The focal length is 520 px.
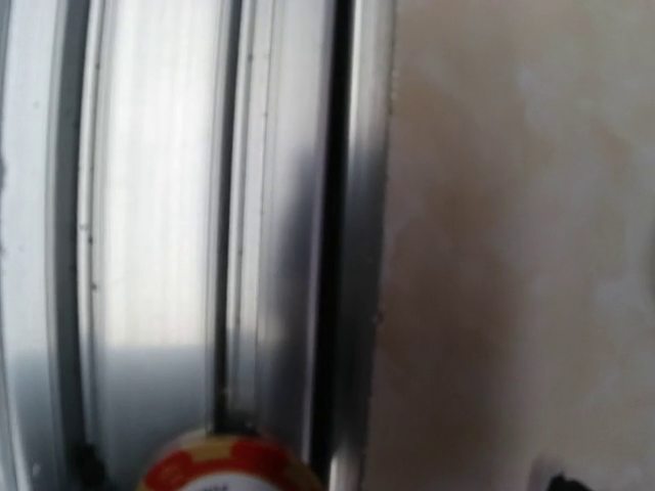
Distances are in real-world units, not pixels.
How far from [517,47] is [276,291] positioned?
0.064 metres

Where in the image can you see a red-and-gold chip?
[220,465]

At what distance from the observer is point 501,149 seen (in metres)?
0.094

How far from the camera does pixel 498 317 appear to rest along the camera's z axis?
0.321 ft

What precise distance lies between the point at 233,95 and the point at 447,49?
1.56 inches

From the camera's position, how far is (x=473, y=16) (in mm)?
90

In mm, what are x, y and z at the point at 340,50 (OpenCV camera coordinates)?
(3, -34, 87)

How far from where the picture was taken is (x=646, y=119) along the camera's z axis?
97 millimetres

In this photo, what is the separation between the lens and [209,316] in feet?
0.296

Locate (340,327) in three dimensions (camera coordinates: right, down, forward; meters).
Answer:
(0.003, 0.015, 0.095)

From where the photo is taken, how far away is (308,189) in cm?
8.9

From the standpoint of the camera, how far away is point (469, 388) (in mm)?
99

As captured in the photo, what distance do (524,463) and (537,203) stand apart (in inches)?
2.19

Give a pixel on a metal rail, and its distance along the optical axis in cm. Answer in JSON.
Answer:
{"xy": [164, 256], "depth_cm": 8.7}

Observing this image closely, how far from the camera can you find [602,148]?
97 millimetres
